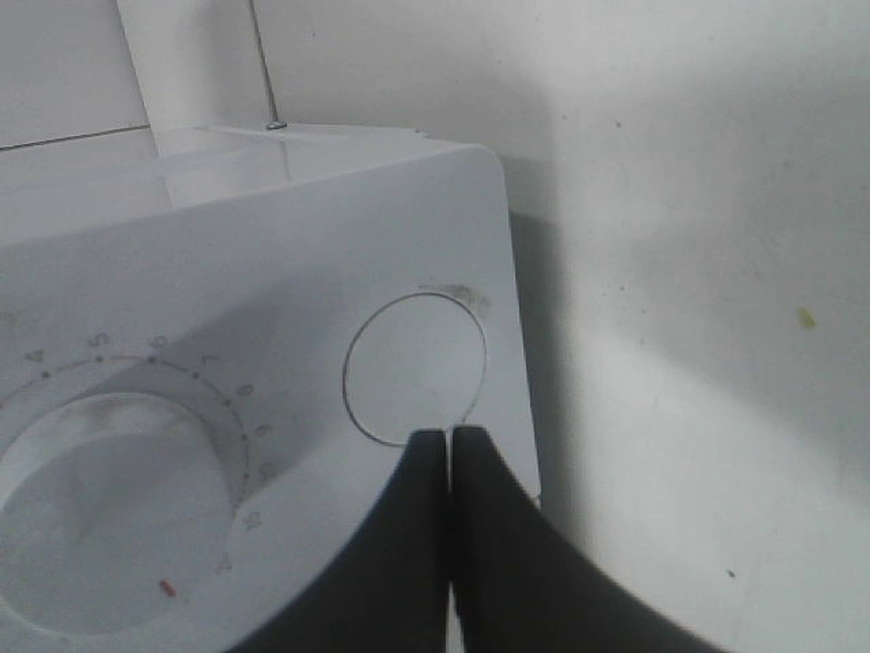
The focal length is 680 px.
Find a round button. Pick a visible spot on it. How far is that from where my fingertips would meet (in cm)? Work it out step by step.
Where the fingertips would meet: at (437, 478), depth ~ 12.0 cm
Round button: at (415, 365), depth ~ 14.9 cm
Forward = object depth - fingertip depth = 14.9 - 12.0 = 2.9 cm
Right of the fingertips ~ -0.5 cm
Down from the fingertips ~ -1.7 cm
Distance = sqrt(forward**2 + right**2 + down**2) = sqrt(2.9**2 + (-0.5)**2 + (-1.7)**2) = 3.4 cm
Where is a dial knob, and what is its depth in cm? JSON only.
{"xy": [95, 505], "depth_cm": 10.8}
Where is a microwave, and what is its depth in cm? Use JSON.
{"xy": [306, 299], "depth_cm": 13.4}
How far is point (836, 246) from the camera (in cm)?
10.1
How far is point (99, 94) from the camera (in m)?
0.827
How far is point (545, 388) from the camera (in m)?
0.183
